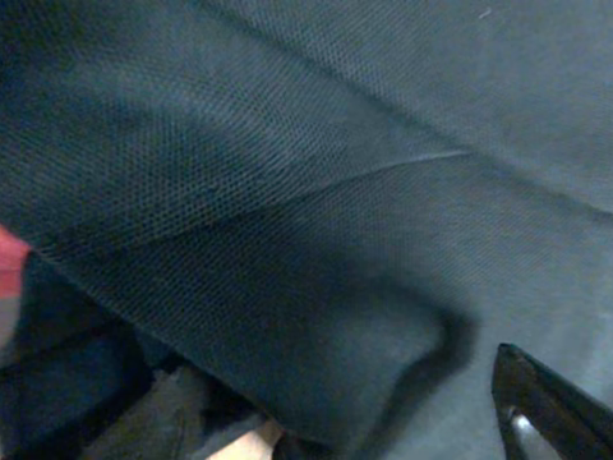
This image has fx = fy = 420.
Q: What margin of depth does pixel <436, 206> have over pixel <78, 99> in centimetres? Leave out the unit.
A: 2.6
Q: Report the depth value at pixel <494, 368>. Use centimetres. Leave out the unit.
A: 8.9
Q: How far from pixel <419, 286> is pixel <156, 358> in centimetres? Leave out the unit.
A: 6.0
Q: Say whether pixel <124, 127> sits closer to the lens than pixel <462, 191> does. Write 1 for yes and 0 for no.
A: 1
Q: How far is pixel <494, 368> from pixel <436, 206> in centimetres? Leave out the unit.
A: 3.9
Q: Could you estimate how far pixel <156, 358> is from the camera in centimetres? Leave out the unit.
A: 8.9
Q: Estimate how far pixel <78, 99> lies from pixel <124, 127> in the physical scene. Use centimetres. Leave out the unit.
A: 0.8
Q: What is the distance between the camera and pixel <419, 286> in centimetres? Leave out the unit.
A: 9.7
